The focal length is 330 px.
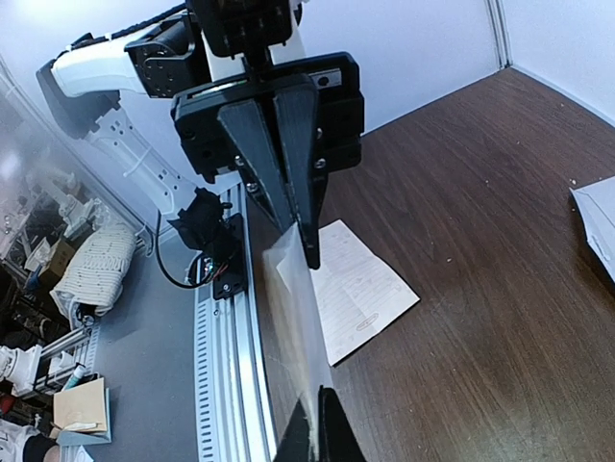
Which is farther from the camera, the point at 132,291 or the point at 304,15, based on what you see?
the point at 132,291

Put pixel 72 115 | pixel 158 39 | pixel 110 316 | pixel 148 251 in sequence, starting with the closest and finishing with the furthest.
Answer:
pixel 158 39, pixel 72 115, pixel 110 316, pixel 148 251

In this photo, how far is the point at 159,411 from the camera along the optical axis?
1.436 feet

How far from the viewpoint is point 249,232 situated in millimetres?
628

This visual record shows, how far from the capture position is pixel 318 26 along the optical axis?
0.55m

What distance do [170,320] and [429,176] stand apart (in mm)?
533

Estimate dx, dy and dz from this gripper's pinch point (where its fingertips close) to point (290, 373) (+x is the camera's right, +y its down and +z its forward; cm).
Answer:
(-3.0, 13.6, 30.9)

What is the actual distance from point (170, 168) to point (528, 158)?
0.56 metres

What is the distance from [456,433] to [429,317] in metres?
0.14

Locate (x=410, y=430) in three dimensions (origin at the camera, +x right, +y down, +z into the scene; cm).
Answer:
(10.6, 21.6, 29.3)

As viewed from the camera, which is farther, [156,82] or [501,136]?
[501,136]

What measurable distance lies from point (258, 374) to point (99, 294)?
0.47m

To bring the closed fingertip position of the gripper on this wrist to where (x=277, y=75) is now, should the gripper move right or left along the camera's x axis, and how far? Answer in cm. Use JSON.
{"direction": "left", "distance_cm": 1.9}

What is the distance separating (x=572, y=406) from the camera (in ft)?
0.73

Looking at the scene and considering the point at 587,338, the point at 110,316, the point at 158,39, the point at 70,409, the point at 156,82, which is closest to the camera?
the point at 158,39

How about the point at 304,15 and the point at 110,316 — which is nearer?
the point at 304,15

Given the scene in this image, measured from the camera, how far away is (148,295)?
648 mm

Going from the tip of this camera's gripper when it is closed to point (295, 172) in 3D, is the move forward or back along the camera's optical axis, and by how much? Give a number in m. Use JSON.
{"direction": "forward", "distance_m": 0.039}

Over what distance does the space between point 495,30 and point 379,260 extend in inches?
25.21

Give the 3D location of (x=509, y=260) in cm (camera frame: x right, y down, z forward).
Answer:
(25.1, 4.0, 36.2)

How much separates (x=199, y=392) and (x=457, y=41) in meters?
0.87

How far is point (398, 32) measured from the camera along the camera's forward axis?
23.19 inches

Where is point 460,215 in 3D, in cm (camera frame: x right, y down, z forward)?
(21.5, -2.0, 43.9)

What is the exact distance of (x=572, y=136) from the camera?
41.9cm

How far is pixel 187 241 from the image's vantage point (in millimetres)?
520

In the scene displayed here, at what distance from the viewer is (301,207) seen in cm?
12.7

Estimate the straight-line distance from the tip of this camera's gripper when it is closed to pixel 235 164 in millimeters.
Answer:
131
